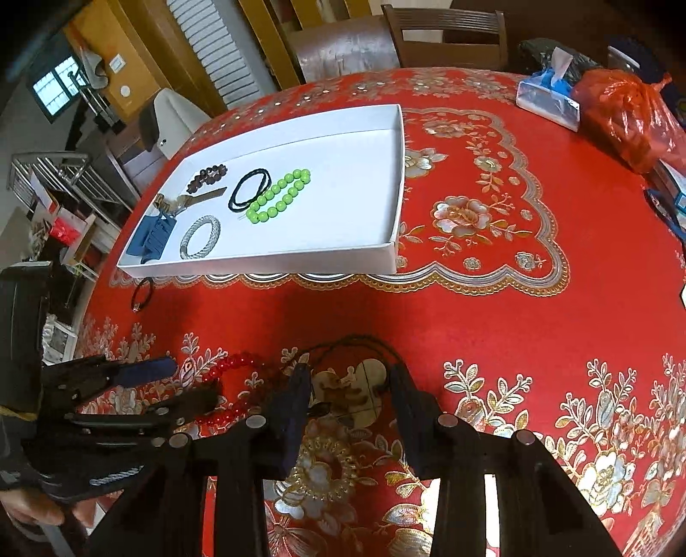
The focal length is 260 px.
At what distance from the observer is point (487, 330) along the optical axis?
145 millimetres

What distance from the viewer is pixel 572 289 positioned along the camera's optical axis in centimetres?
13.7

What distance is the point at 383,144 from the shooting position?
0.244m

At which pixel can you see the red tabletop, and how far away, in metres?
(492, 309), 0.149 metres

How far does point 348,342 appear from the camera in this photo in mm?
164

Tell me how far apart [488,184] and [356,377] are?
195 mm

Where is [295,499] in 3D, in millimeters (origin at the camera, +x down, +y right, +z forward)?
(119, -31, 128)

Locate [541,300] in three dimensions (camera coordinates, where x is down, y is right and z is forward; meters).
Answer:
(-0.003, 0.130, 0.142)

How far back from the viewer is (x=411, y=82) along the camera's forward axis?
0.329 m

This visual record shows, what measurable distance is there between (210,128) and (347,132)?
434 mm

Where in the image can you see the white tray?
[398,180]

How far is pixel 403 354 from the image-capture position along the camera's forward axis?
0.500 feet

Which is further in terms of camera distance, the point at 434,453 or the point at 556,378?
the point at 556,378

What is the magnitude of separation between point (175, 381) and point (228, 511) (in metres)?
0.187

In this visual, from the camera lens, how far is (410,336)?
156 mm

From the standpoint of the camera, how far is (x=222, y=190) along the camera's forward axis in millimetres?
278

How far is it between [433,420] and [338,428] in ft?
0.279

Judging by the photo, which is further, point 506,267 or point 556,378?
point 506,267

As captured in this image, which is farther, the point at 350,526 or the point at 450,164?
the point at 450,164
